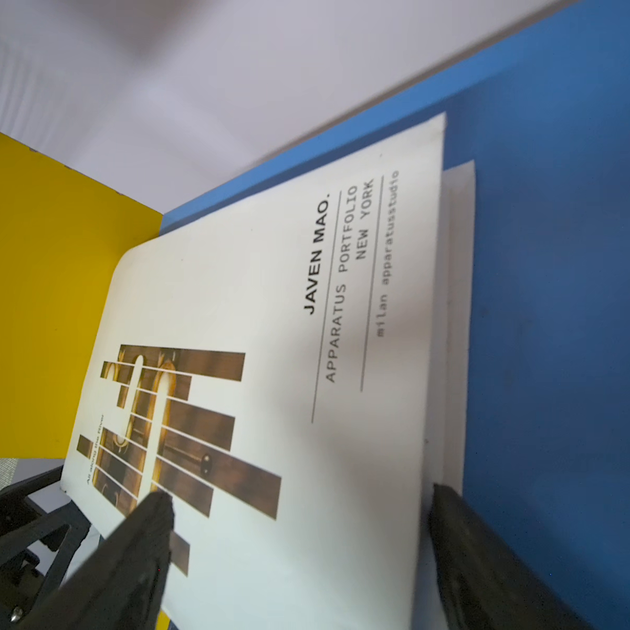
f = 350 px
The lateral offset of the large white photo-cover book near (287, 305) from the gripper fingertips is 0.4 cm to the left.
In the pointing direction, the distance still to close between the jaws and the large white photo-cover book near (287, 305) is 5.6 cm.
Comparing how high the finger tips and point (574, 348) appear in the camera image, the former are lower.
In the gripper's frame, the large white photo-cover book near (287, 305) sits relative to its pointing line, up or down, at 3.0 cm up.
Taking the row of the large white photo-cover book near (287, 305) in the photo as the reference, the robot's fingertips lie below it.
